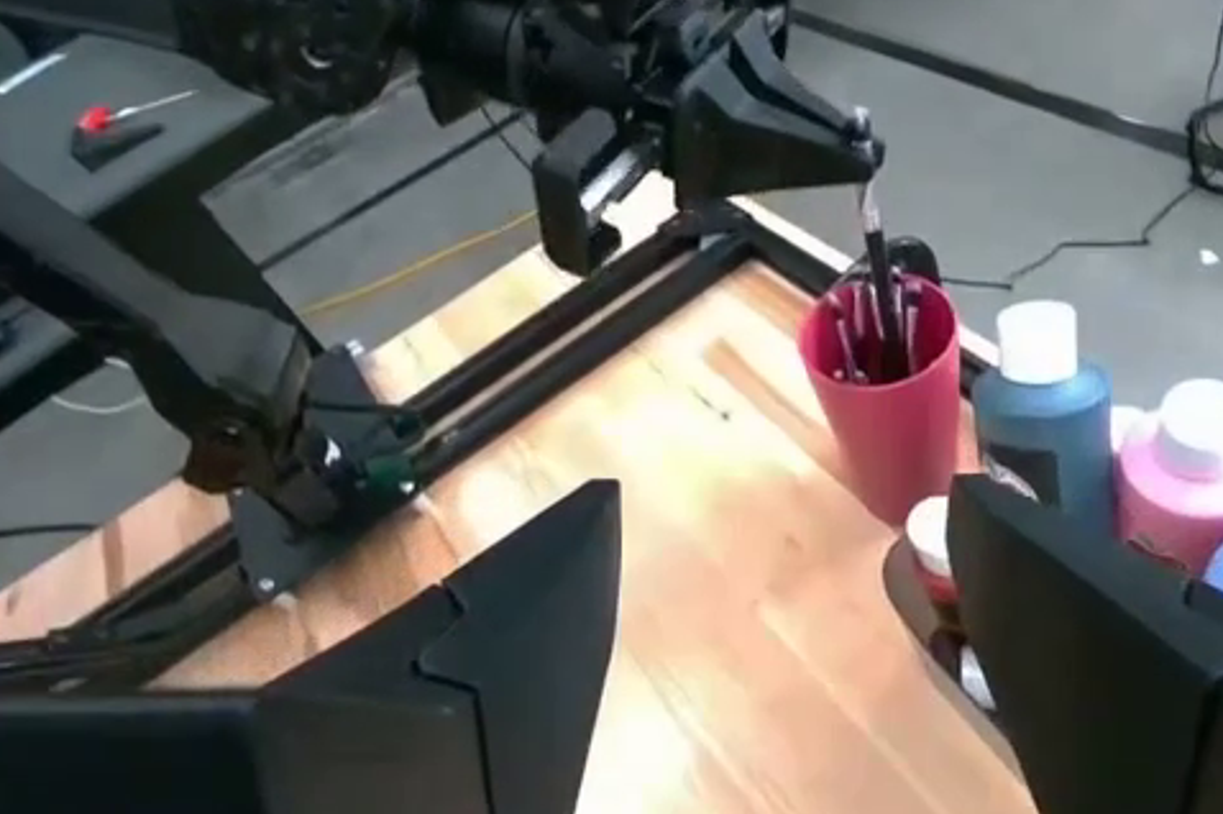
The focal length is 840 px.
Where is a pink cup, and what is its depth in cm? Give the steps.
Pixel: (894, 418)
Opposite edges: (829, 424), (958, 381)
Apparent size = sqrt((958 - 829)^2 + (424 - 381)^2) = 136 px
True size: about 6.4 cm
Depth = focal length * true size / apparent size = 840 * 6.4 / 136 = 39.5 cm
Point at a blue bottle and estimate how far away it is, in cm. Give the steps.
Pixel: (1042, 400)
Opposite edges: (977, 424), (1110, 414)
Apparent size = sqrt((1110 - 977)^2 + (424 - 414)^2) = 133 px
True size: about 4.6 cm
Depth = focal length * true size / apparent size = 840 * 4.6 / 133 = 29.1 cm
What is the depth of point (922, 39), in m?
2.479
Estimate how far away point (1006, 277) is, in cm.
175.2
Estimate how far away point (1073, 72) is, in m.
2.168
